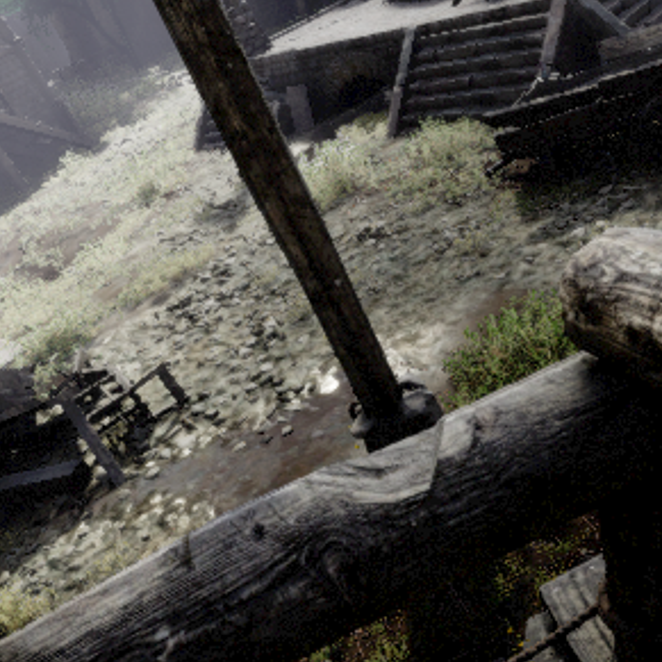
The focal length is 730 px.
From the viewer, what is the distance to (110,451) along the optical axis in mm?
8766

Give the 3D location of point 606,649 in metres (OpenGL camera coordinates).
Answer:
(1.55, -1.80, -3.76)

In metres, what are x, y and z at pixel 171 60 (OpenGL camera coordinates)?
(-7.54, 13.39, -40.03)

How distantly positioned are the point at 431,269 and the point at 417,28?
7803 millimetres

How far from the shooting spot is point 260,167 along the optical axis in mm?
4177

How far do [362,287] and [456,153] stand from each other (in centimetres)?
422

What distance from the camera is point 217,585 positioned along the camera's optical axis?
216 cm

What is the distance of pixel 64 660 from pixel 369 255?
880 centimetres

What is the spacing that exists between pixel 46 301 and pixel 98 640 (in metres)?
13.8

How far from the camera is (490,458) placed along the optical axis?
2.14 m

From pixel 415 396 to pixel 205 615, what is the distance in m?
2.92

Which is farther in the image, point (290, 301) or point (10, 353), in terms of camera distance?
point (10, 353)

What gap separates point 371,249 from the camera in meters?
10.8

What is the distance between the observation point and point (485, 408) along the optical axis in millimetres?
2269

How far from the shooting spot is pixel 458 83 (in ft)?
46.2

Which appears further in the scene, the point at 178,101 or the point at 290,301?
the point at 178,101

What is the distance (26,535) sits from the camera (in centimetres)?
807

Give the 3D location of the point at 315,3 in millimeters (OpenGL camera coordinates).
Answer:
(-405, 16361, -39132)

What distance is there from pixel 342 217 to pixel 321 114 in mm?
7519

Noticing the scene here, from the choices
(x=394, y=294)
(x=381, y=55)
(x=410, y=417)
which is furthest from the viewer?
(x=381, y=55)

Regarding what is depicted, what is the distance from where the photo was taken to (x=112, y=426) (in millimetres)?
9375

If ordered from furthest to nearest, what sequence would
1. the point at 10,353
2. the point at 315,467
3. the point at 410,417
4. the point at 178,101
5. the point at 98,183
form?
the point at 178,101
the point at 98,183
the point at 10,353
the point at 315,467
the point at 410,417
